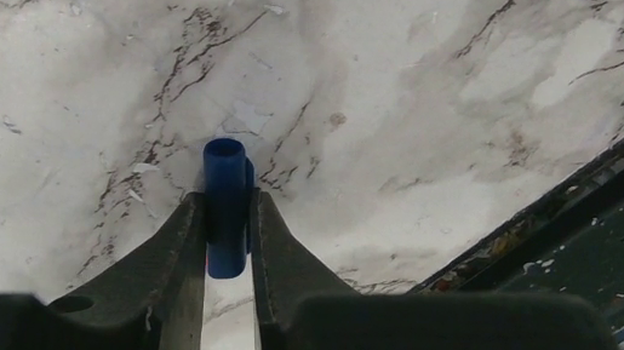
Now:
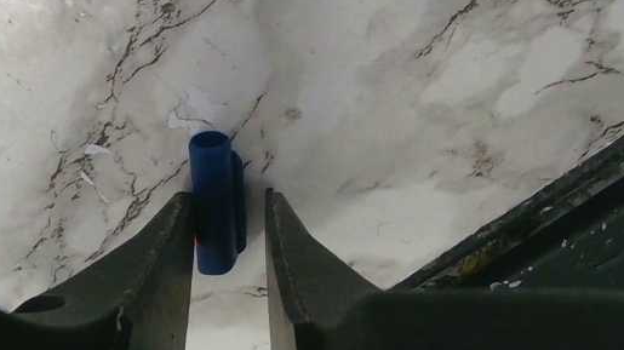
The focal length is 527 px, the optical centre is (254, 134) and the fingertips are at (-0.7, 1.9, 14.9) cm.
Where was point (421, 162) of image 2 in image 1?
[460, 157]
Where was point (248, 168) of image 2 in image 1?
[294, 174]
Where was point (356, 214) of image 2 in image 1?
[398, 210]
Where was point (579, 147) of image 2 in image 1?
[610, 131]
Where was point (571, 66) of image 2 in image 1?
[603, 55]
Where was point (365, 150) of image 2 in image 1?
[406, 149]
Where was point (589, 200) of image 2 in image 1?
[614, 177]
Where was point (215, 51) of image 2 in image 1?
[260, 65]
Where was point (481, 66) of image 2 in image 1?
[518, 61]
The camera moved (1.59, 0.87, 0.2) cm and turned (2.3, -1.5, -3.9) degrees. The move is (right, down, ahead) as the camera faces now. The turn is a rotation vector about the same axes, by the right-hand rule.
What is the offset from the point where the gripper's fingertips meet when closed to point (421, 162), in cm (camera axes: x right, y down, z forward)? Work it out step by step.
Match in image 1: (460, 157)
Lens distortion: small
With the camera's turn undone = (460, 157) rotated by (-2.3, 1.5, 3.9) degrees = (474, 193)
Disparity in x = 474 - 421 = 53 px
Pixels from centre = 474 - 254 = 220 px
Depth = (focal length * move right - pixels from centre * move ahead) / disparity = (527 * 1.59 - 220 * 0.2) / 53 = (837.93 - 44) / 53 = 793.93 / 53 = 15.0 cm
Right of the camera = (x - centre x) * depth / focal length = (421 - 254) * 15.0 / 527 = 4.8 cm
Down from the camera = (y - centre y) * depth / focal length = (162 - 134) * 15.0 / 527 = 0.8 cm
From the fingertips = (right, down, depth) - fingertips = (4.8, 0.8, 15.0) - (-0.7, 1.9, 14.9) = (5.5, -1.1, 0.1) cm
Between the fingers? no
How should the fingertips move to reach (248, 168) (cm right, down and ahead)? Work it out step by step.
Match in image 1: (294, 174)
Lens distortion: small
With the camera's turn undone = (294, 174) rotated by (-2.3, 1.5, 3.9) degrees = (305, 199)
Disparity in x = 305 - 248 = 57 px
Pixels from centre = 305 - 254 = 51 px
Depth = (focal length * move right - pixels from centre * move ahead) / disparity = (527 * 1.59 - 51 * 0.2) / 57 = (837.93 - 10.2) / 57 = 827.73 / 57 = 14.5 cm
Right of the camera = (x - centre x) * depth / focal length = (248 - 254) * 14.5 / 527 = -0.2 cm
Down from the camera = (y - centre y) * depth / focal length = (168 - 134) * 14.5 / 527 = 0.9 cm
From the fingertips = (right, down, depth) - fingertips = (-0.2, 0.9, 14.5) - (-0.7, 1.9, 14.9) = (0.5, -1.0, -0.4) cm
Between the fingers? yes
